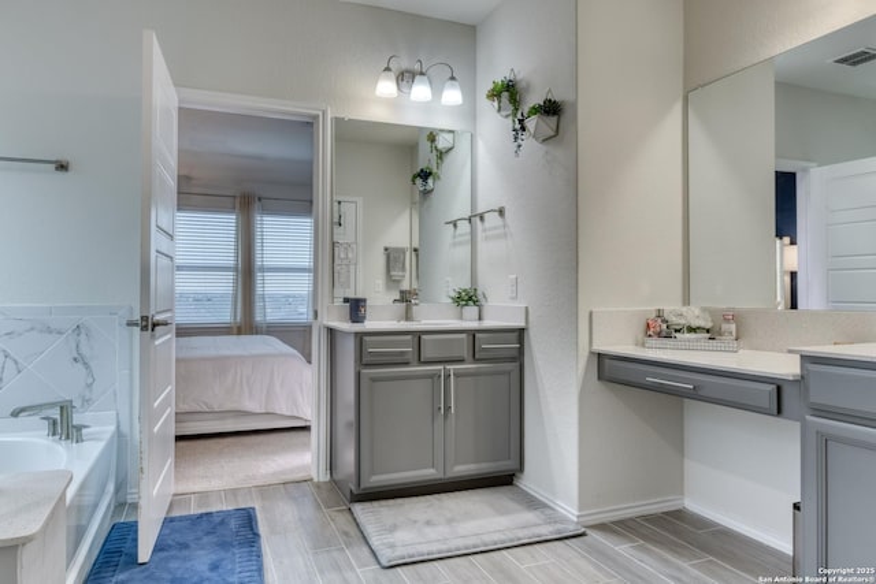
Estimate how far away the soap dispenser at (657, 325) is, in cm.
267.4
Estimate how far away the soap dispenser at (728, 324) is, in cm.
256.2
